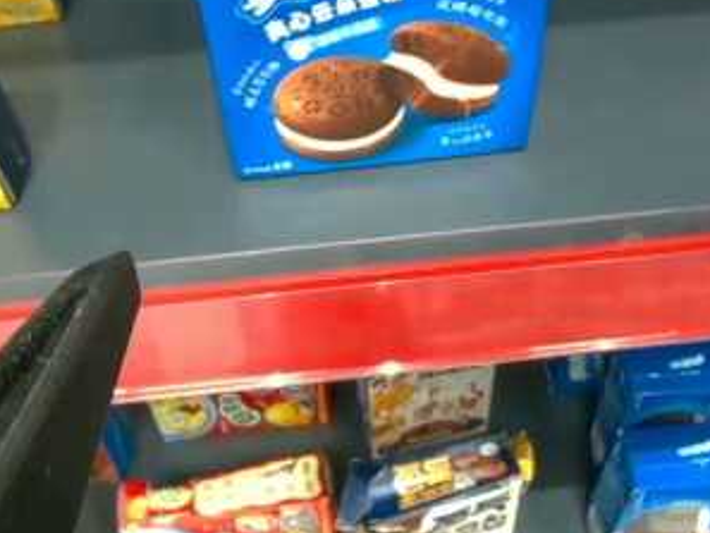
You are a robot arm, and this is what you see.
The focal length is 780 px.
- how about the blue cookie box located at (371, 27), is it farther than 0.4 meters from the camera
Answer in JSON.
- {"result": false}
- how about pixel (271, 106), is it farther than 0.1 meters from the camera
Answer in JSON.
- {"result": true}
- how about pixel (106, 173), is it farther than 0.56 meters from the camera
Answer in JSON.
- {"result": false}
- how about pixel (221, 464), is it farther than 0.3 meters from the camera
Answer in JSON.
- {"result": true}
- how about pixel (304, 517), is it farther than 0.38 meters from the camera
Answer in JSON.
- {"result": true}
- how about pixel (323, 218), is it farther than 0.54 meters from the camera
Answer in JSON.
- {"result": false}
